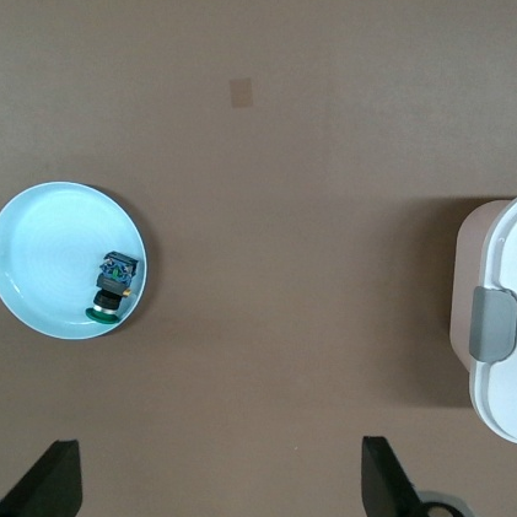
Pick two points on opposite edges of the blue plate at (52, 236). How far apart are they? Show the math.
Real size ≈ 18.3 cm
Opposite edges: (66, 183), (66, 338)
Size in the image = 338 - 183 = 155 px
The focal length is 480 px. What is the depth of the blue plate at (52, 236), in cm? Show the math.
Depth = focal length · real size / size in the image = 480 · 18.3 / 155 = 56.7 cm
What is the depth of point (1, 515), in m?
0.114
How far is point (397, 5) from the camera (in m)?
0.499
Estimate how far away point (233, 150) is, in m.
0.535
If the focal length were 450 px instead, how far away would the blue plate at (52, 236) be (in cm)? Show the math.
Depth = focal length · real size / size in the image = 450 · 18.3 / 155 = 53.1 cm
